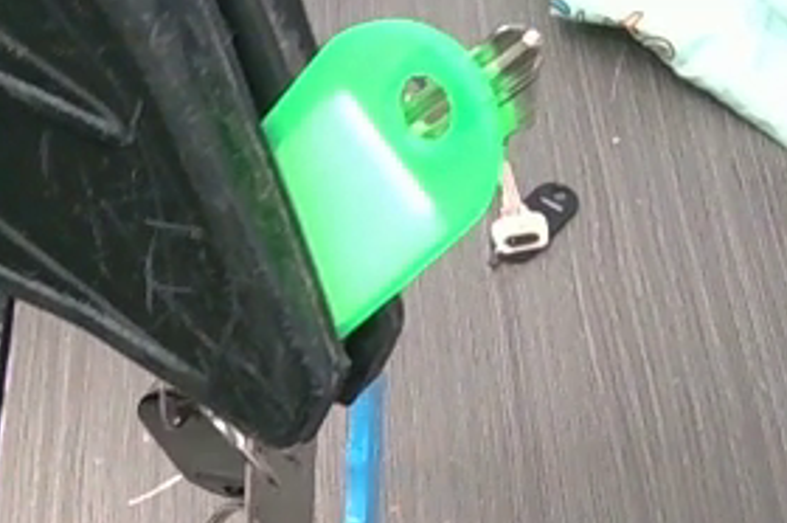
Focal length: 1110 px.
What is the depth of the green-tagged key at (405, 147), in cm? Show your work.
Physical size ≈ 2.2 cm
Endpoints: (319, 50), (474, 224)
Apparent size = √((474 - 319)² + (224 - 50)²) = 233 px
Distance from the camera = focal length · physical size / apparent size = 1110 · 2.2 / 233 = 10.5 cm
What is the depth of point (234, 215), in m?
0.109
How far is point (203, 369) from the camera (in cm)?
12.2
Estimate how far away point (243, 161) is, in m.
0.109
